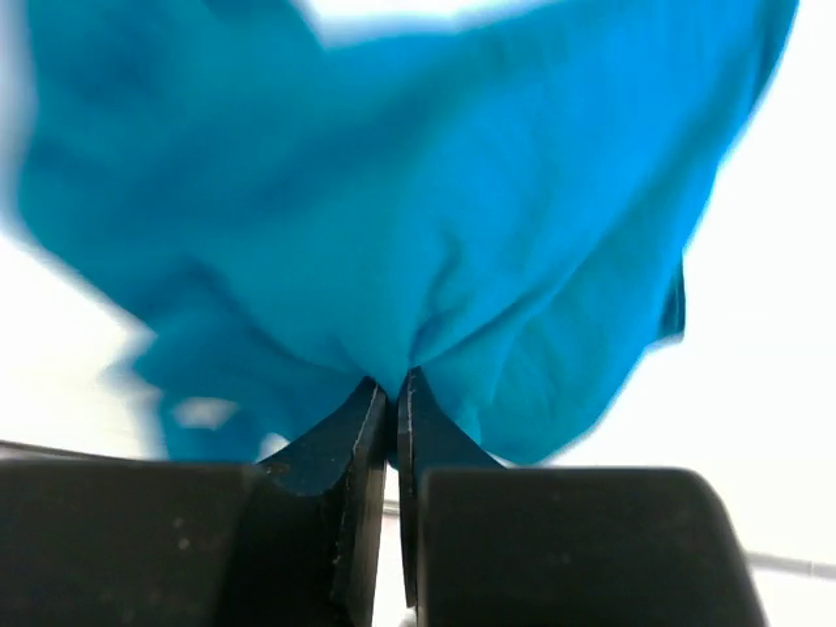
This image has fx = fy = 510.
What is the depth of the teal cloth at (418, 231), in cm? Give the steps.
Real size ≈ 26.0 cm
Edge pixels: (32, 231), (692, 231)
Size in the image = 692 - 32 = 660 px
Distance = focal length × real size / size in the image = 510 × 26.0 / 660 = 20.1 cm
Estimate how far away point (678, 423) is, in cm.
29.0
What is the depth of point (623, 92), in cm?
18.8
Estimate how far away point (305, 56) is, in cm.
17.2
